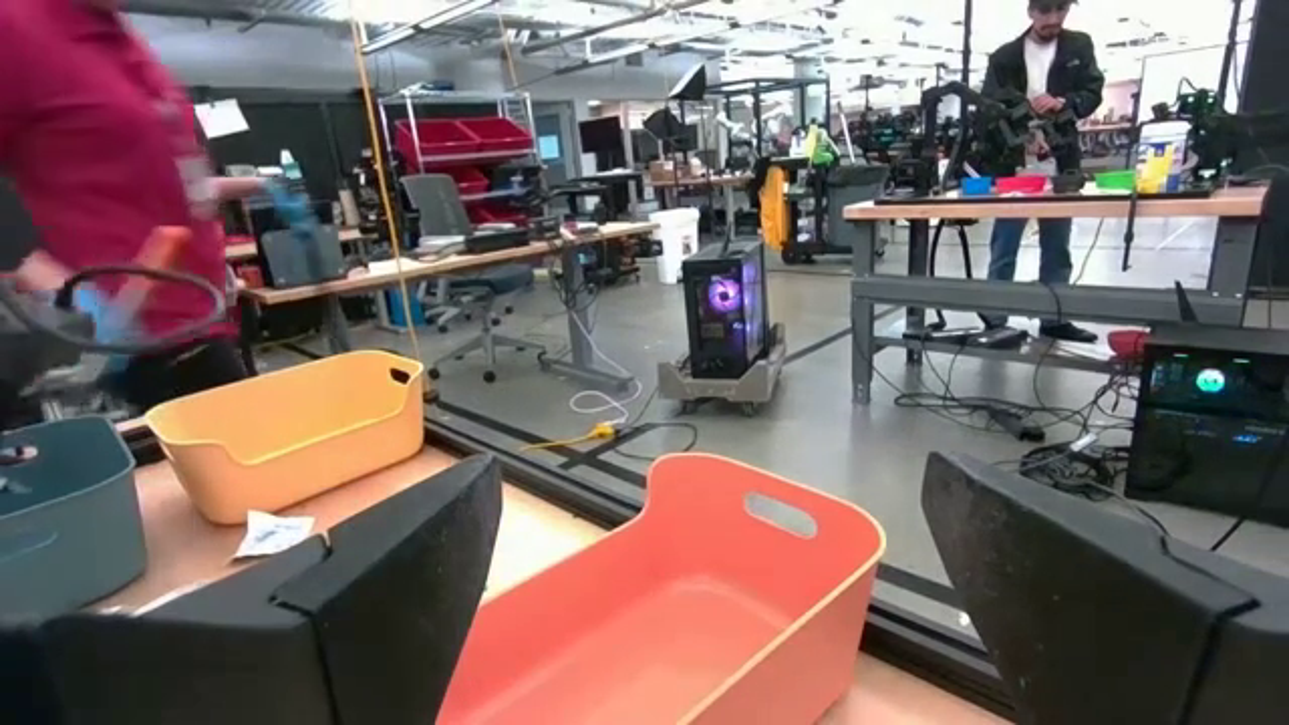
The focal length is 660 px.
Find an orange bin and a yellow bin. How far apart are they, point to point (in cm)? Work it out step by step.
Orange bin: pixel (691, 625), depth ≈ 35.0 cm
Yellow bin: pixel (355, 429), depth ≈ 54.5 cm
Difference in the image plane ≈ 28.1 cm
Depth difference = 54.5 - 35.0 = 19.5 cm
Distance = √(difference in the image plane² + depth difference²) = √(28.1² + 19.5²) = 34.2 cm
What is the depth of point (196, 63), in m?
3.844
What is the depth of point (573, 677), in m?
0.321
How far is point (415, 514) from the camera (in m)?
0.081
